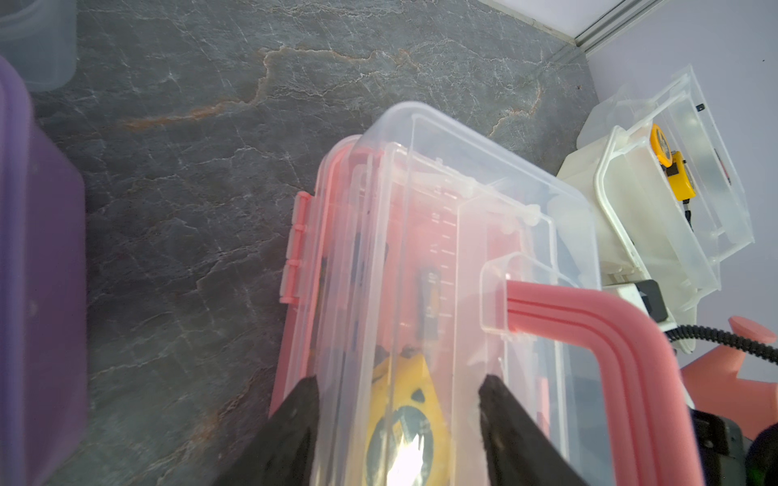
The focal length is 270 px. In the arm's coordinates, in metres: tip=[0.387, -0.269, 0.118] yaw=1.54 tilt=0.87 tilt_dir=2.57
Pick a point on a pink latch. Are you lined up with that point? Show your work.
Pink latch: at (296, 237)
Where the gripper would land, going straight down: (309, 354)
Error right in the picture ≈ -0.020 m
Error up in the picture ≈ 0.068 m
Picture right, in the arm's axes = (cos(yaw), sin(yaw)) = (cos(1.54), sin(1.54)) = (0.031, 1.000)
Picture up, in the arm's axes = (-sin(yaw), cos(yaw)) = (-1.000, 0.031)
Move = error right × picture right + error up × picture up = -0.020 × (0.031, 1.000) + 0.068 × (-1.000, 0.031) = (-0.069, -0.018) m
New position = tip + move = (0.387, -0.269) + (-0.069, -0.018) = (0.318, -0.287) m
Length of the move = √((-0.069)² + (-0.018)²) = 0.071 m
Lined up (within 0.02 m)? 0.071 ≥ 0.02, so no
